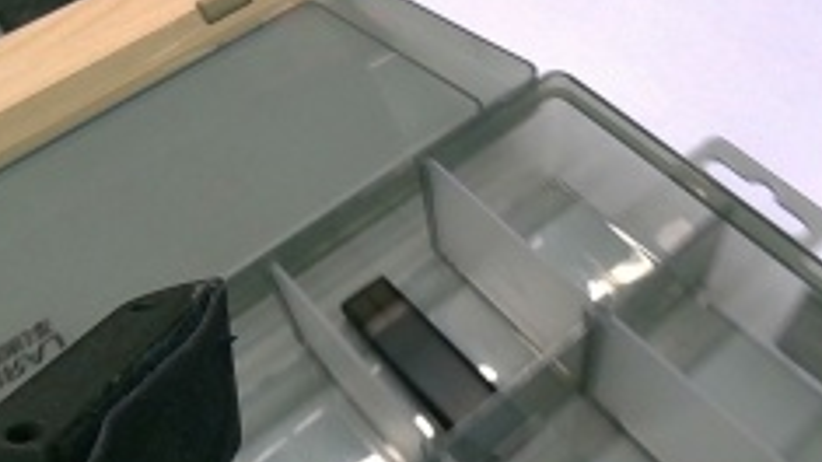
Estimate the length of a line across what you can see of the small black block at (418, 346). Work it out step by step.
Physical size ≈ 1.6 cm
Opposite edges: (393, 370), (437, 330)
Size in pixels = √((437 - 393)² + (370 - 330)²) = 59 px
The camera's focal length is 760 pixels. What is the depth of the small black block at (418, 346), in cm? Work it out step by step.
Distance = focal length · physical size / size in pixels = 760 · 1.6 / 59 = 20.6 cm
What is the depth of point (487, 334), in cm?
21.3
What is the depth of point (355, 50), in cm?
26.7
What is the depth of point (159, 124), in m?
0.257
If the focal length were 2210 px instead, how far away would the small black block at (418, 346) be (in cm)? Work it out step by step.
Distance = focal length · physical size / size in pixels = 2210 · 1.6 / 59 = 59.9 cm
